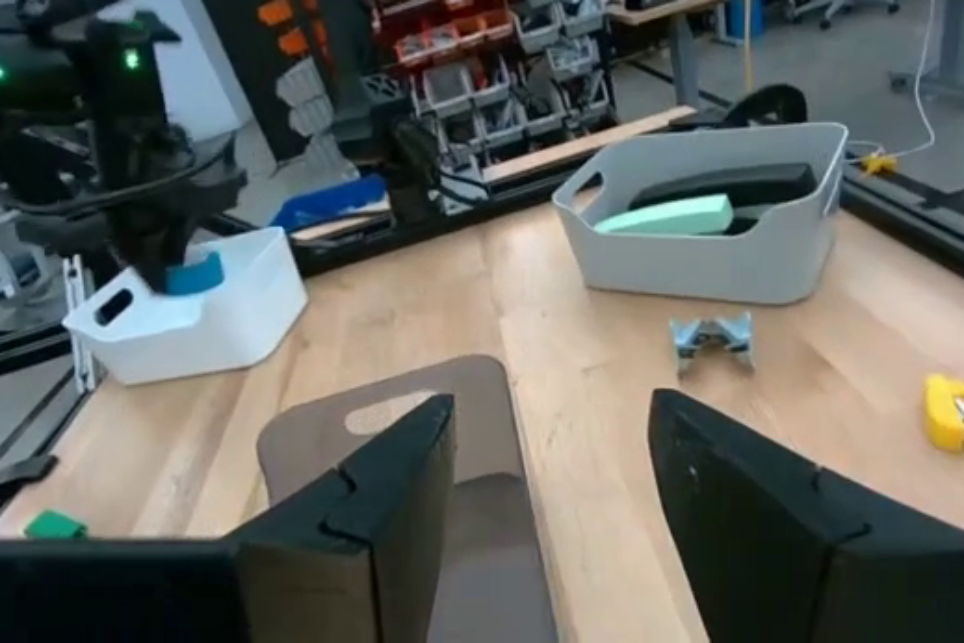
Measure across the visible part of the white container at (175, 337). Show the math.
Actual span: about 20.5 cm
Edges: (91, 351), (300, 278)
Span in pixels = sqrt((300 - 91)^2 + (351 - 278)^2) = 221 px
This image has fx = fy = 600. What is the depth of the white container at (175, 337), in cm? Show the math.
Distance from the camera = focal length * actual span / span in pixels = 600 * 20.5 / 221 = 55.7 cm
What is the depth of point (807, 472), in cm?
7.3
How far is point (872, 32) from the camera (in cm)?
368.4
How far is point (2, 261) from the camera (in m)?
3.08
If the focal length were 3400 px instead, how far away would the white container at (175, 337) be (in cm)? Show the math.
Distance from the camera = focal length * actual span / span in pixels = 3400 * 20.5 / 221 = 315.4 cm
